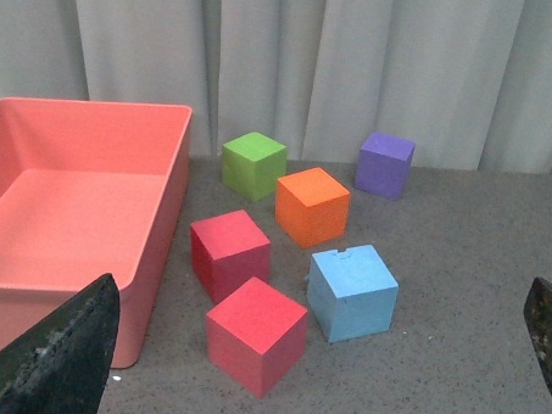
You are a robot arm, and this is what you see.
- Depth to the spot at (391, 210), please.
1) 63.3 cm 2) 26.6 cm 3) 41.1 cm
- 1)
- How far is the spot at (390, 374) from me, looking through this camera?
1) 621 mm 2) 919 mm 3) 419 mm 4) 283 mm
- 3)
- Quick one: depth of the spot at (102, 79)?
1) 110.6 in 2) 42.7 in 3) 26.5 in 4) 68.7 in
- 3)
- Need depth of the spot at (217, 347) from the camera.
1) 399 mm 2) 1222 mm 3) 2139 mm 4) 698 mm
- 1)
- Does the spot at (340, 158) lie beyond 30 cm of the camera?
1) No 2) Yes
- 2)
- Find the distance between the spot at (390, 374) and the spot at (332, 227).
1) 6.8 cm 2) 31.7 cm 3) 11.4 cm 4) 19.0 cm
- 4)
